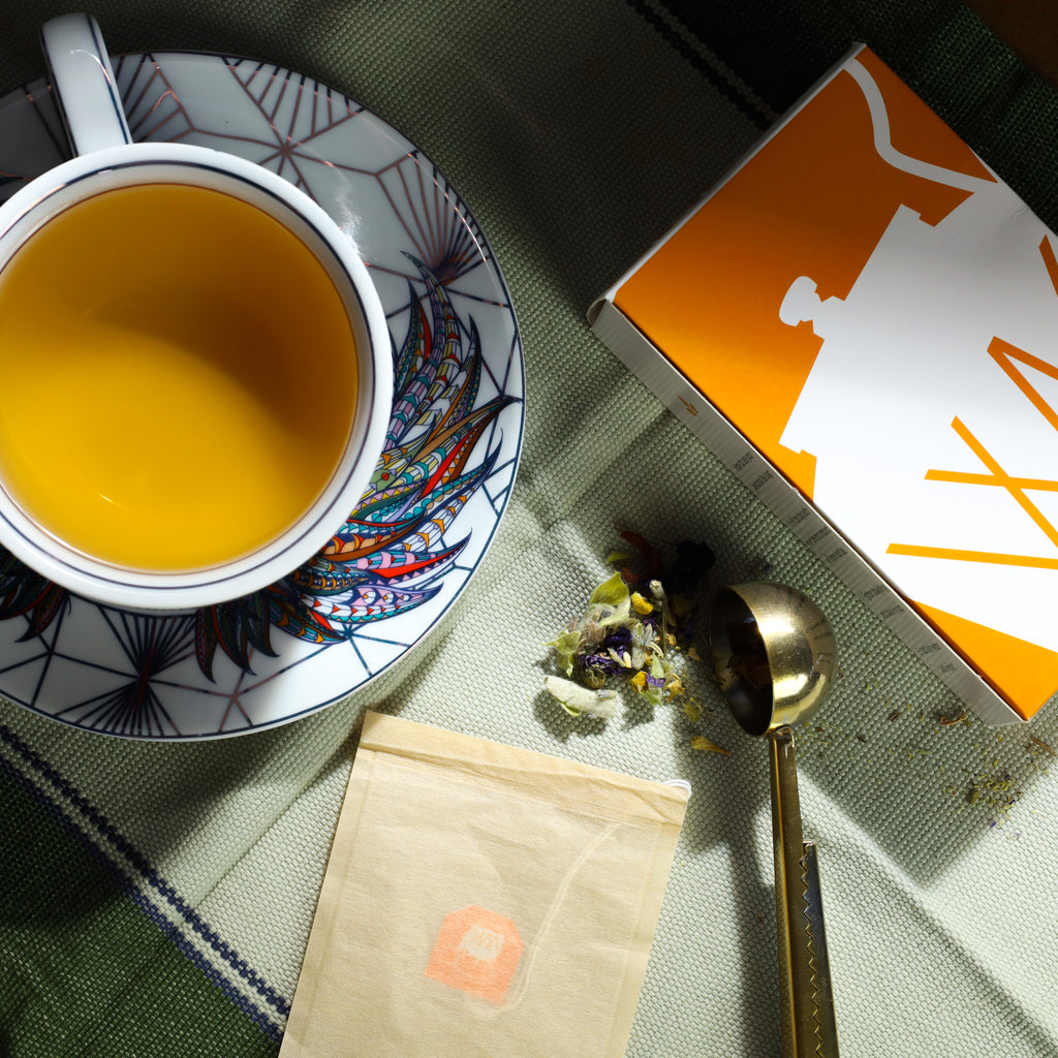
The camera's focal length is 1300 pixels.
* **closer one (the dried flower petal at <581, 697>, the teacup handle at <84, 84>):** teacup handle
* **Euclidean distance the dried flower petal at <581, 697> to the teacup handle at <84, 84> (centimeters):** 16.6
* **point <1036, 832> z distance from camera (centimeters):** 31.4
